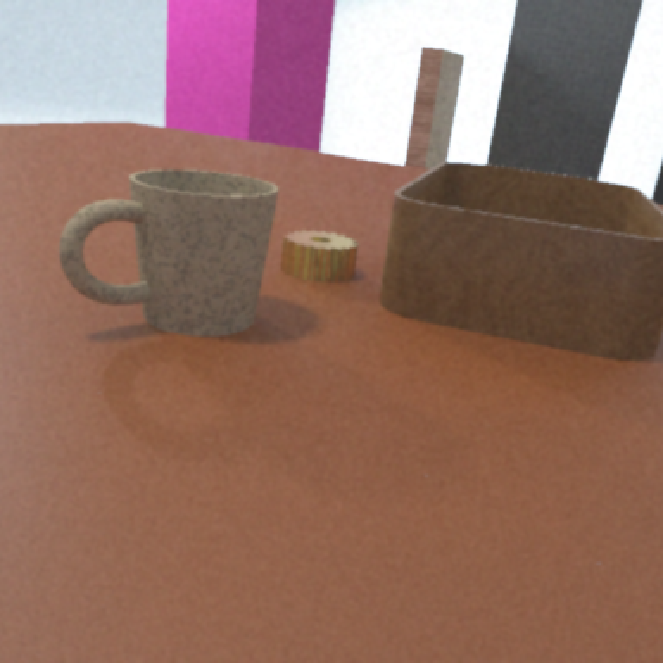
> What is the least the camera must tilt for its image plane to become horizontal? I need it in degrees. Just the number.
69
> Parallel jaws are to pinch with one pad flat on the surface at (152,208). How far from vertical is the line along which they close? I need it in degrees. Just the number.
86
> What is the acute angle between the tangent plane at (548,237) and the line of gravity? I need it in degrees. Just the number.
0
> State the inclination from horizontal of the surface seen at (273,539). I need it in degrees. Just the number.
0
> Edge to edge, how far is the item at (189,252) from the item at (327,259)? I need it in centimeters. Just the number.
6.9
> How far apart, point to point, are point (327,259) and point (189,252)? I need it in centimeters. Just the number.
13.9
